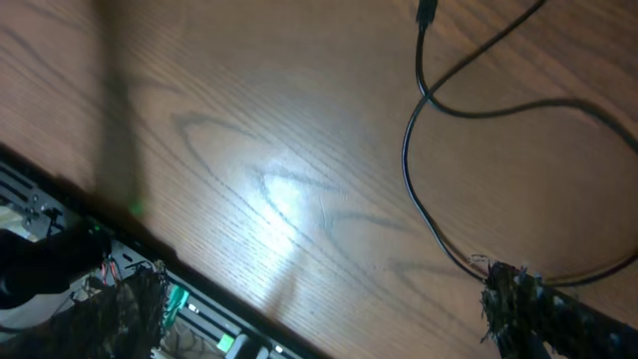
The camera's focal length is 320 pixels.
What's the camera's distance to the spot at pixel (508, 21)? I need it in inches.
11.6 in
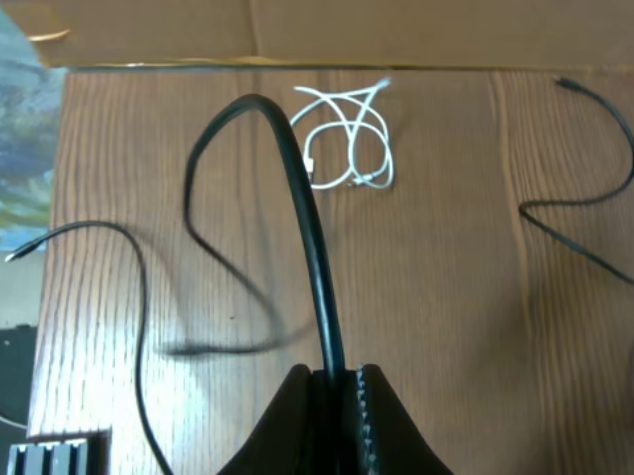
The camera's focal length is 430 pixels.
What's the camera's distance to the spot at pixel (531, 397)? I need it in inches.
15.2 in
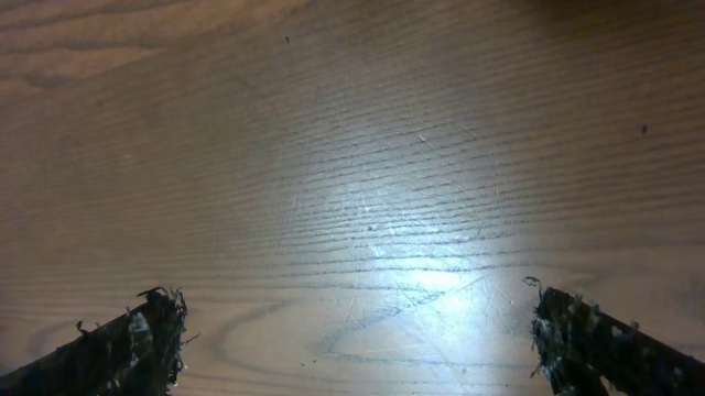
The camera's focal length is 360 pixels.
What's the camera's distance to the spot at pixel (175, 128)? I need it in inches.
8.7 in
